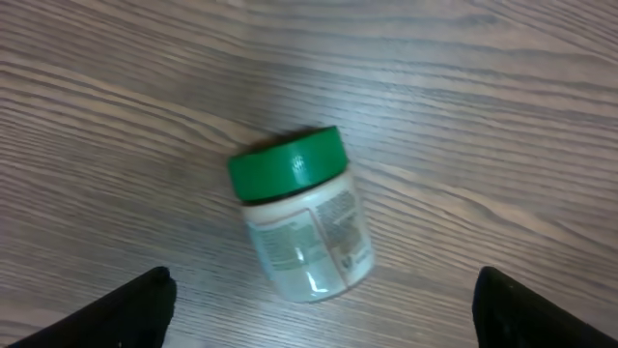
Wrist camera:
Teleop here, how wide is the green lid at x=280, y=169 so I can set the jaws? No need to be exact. 2 centimetres.
